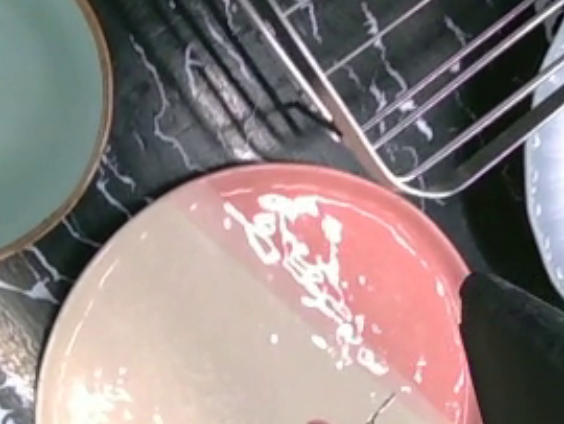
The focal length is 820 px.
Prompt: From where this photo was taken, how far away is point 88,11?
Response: ~0.274m

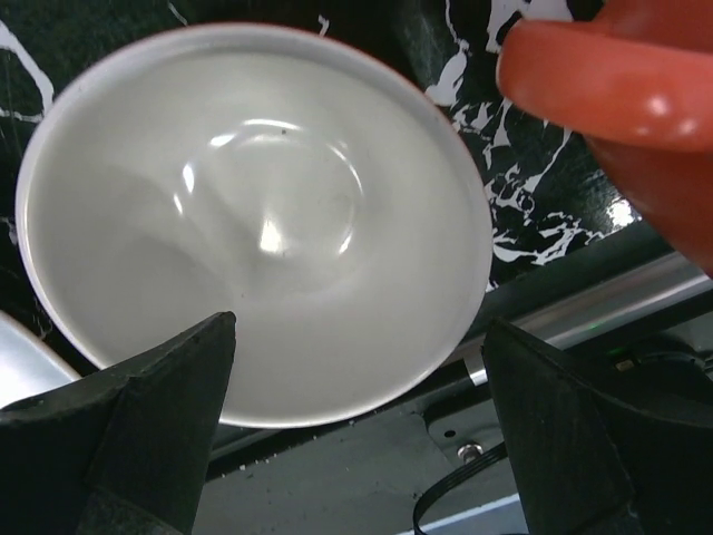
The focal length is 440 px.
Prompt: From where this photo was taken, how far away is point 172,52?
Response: ~0.091m

